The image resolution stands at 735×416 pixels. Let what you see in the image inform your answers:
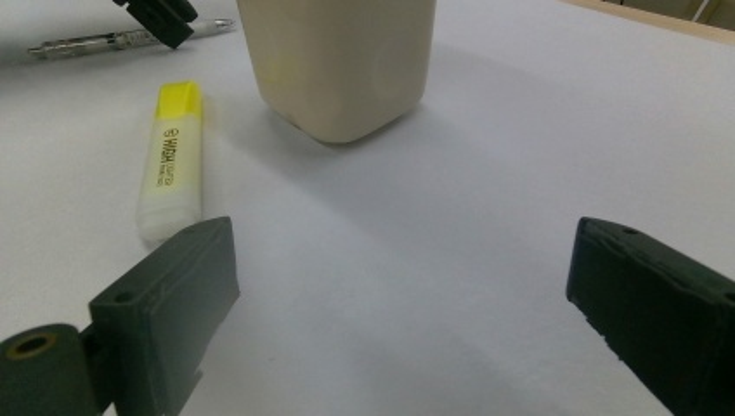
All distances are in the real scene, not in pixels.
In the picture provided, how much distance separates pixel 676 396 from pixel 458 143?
0.158m

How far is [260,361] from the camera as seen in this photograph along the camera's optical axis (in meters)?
0.128

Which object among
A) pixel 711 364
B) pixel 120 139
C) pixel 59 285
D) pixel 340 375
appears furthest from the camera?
pixel 120 139

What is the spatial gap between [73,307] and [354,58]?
150 millimetres

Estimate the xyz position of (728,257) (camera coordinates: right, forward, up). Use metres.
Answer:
(0.149, 0.154, -0.020)

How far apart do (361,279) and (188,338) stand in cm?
8.4

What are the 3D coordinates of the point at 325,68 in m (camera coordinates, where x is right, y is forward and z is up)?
(-0.018, 0.165, 0.062)

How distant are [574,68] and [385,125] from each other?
0.152m

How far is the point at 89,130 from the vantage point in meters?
0.218

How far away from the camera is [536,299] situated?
14.2cm

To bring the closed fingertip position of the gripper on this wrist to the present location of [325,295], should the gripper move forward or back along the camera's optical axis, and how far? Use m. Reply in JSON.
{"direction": "forward", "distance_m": 0.032}

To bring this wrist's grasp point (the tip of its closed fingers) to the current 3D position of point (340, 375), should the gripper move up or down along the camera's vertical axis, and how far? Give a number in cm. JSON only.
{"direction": "down", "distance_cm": 4.7}

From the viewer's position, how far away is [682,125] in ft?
0.712

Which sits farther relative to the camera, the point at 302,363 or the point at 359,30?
the point at 359,30

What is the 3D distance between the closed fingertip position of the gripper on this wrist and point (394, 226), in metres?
0.055

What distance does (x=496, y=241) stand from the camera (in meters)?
0.160

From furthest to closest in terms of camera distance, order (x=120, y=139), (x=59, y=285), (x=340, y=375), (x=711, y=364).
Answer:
(x=120, y=139), (x=59, y=285), (x=340, y=375), (x=711, y=364)

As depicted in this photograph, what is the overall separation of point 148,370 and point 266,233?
0.106 metres

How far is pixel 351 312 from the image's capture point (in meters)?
0.139

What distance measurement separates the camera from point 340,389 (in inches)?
4.77

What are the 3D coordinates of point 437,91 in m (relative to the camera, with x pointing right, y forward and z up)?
(0.047, 0.245, 0.077)

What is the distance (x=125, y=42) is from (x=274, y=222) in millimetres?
235

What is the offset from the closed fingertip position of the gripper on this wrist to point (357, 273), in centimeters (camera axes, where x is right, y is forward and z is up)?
(-1.2, 3.9, -1.8)

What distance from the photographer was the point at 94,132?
218mm

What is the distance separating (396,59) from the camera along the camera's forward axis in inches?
7.16

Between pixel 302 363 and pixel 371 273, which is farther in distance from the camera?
pixel 371 273

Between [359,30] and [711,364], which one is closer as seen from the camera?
[711,364]
